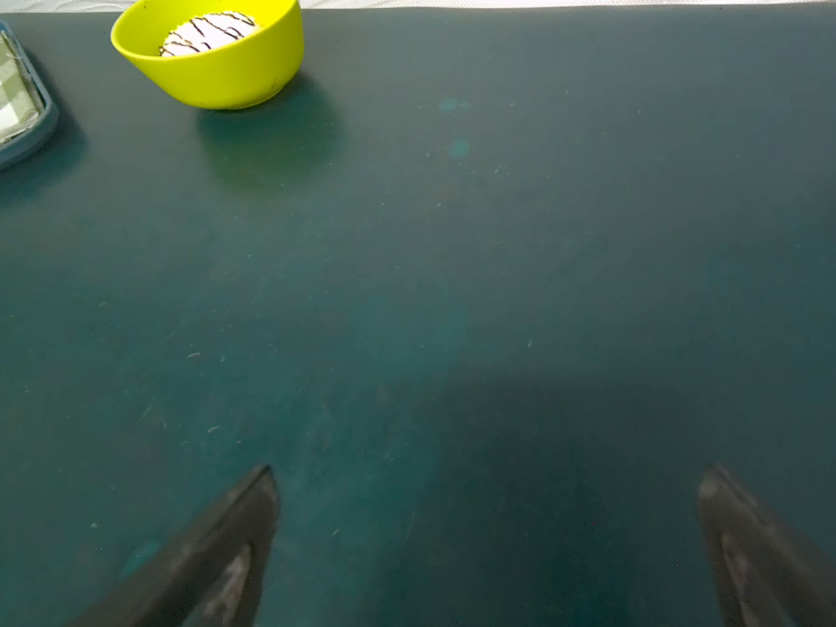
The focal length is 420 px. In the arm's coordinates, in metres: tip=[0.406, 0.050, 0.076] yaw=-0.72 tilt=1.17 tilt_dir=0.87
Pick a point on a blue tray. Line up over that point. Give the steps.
Blue tray: pixel (18, 147)
Where the gripper would land: (489, 540)
Offset right in the picture ≈ -0.305 m
Offset up in the picture ≈ 0.199 m
Picture right, in the arm's axes = (cos(yaw), sin(yaw)) = (cos(-0.72), sin(-0.72)) = (0.752, -0.659)
Picture up, in the arm's axes = (-sin(yaw), cos(yaw)) = (0.659, 0.752)
Move = offset right × picture right + offset up × picture up = -0.305 × (0.752, -0.659) + 0.199 × (0.659, 0.752) = (-0.098, 0.351) m
Target = tip + move = (0.406, 0.050) + (-0.098, 0.351) = (0.308, 0.401) m
Length of the move = √((-0.098)² + 0.351²) = 0.364 m
Lined up before moving (within 0.02 m)? 0.364 ≥ 0.02, so no
